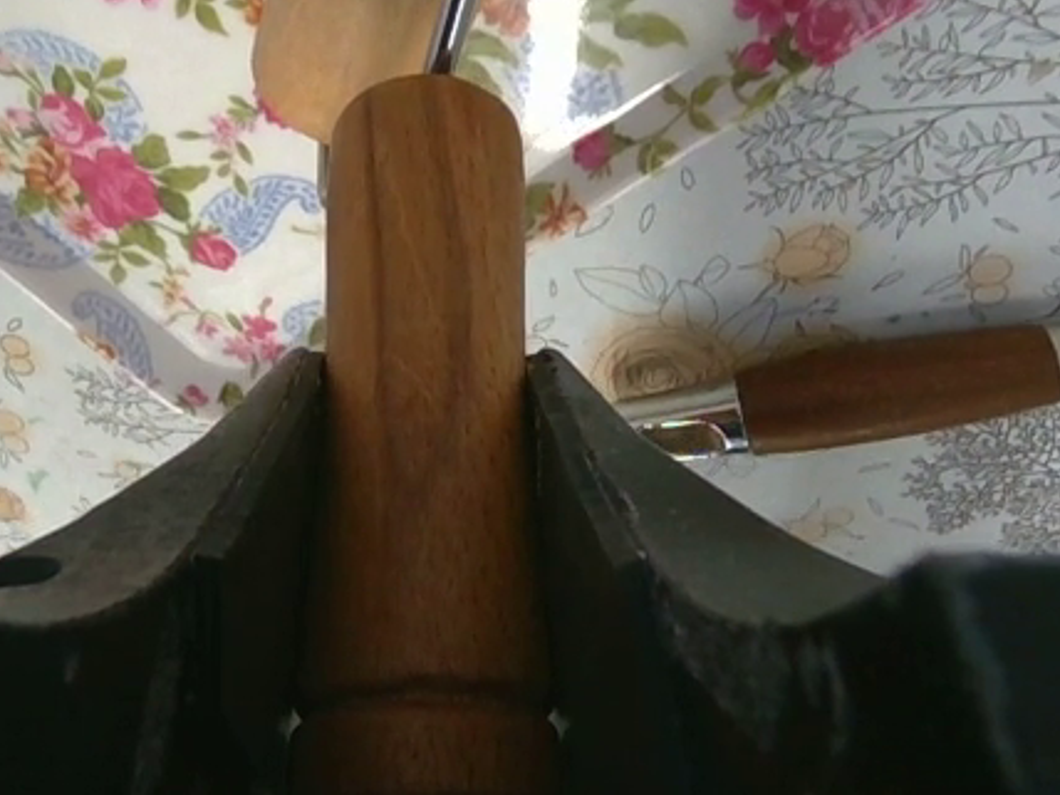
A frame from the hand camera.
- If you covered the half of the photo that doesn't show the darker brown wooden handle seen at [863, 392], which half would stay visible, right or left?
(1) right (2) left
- (1)
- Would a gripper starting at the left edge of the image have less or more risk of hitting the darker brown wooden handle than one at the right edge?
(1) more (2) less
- (2)
